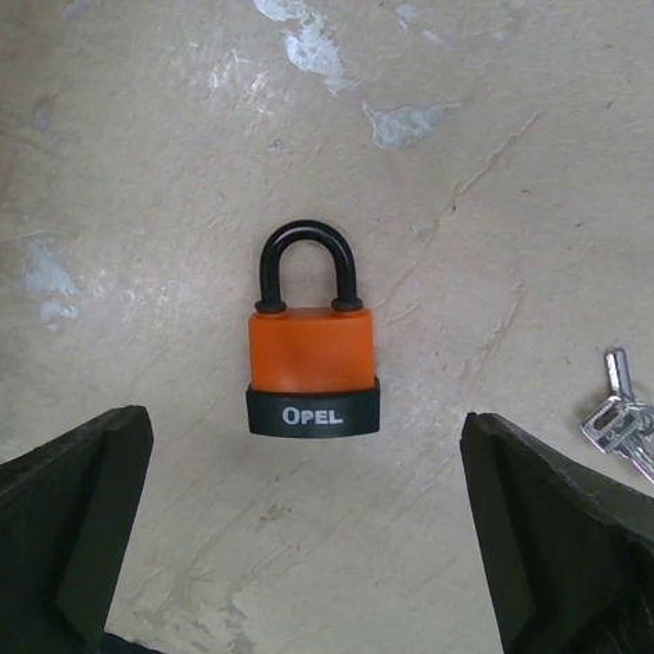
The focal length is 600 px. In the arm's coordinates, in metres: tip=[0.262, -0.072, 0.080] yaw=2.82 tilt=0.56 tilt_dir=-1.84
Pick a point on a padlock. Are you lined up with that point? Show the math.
Padlock: at (312, 396)
Where the gripper would land: (316, 354)
Offset right in the picture ~ -0.002 m
Offset up in the picture ~ -0.014 m
Picture right, in the arm's axes = (cos(yaw), sin(yaw)) = (cos(2.82), sin(2.82)) = (-0.949, 0.316)
Picture up, in the arm's axes = (-sin(yaw), cos(yaw)) = (-0.316, -0.949)
Move = offset right * picture right + offset up * picture up = -0.002 * (-0.949, 0.316) + (-0.014) * (-0.316, -0.949) = (0.006, 0.013) m
Target = tip + move = (0.262, -0.072) + (0.006, 0.013) = (0.268, -0.059) m
Length of the move = sqrt(0.006**2 + 0.013**2) = 0.014 m
Lined up (within 0.02 m)? 0.014 < 0.02, so yes
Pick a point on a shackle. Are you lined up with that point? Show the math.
Shackle: at (304, 230)
Where the gripper would land: (316, 354)
Offset right in the picture ~ -0.005 m
Offset up in the picture ~ 0.040 m
Picture right, in the arm's axes = (cos(yaw), sin(yaw)) = (cos(2.82), sin(2.82)) = (-0.949, 0.316)
Picture up, in the arm's axes = (-sin(yaw), cos(yaw)) = (-0.316, -0.949)
Move = offset right * picture right + offset up * picture up = -0.005 * (-0.949, 0.316) + 0.040 * (-0.316, -0.949) = (-0.008, -0.040) m
Target = tip + move = (0.262, -0.072) + (-0.008, -0.040) = (0.254, -0.112) m
Length of the move = sqrt((-0.008)**2 + (-0.040)**2) = 0.041 m
Lined up (within 0.02 m)? 0.041 >= 0.02, so no
